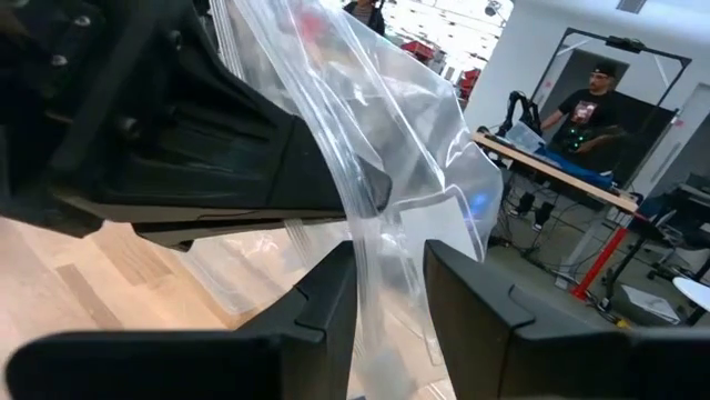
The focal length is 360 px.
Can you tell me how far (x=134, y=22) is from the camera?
0.08 m

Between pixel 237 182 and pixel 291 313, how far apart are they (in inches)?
1.70

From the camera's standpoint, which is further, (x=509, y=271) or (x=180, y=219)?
(x=509, y=271)

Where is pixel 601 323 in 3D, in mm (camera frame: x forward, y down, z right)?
(2346, 827, 1633)

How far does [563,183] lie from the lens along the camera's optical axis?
108.34 inches

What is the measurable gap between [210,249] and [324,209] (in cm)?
39.0

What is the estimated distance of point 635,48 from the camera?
109.32 inches

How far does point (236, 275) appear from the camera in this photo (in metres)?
0.43

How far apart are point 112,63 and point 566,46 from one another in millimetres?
3950

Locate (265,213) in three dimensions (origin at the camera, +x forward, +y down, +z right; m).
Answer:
(0.099, 0.004, -0.024)

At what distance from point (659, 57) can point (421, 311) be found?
12.148ft

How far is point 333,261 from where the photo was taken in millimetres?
87

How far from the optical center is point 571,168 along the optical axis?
2.61 meters

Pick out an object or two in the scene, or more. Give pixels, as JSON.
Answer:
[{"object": "bag", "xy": [391, 291]}]

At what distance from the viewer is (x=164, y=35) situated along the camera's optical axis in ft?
0.28

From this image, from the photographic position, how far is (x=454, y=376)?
0.273ft

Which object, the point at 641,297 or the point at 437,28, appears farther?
the point at 437,28
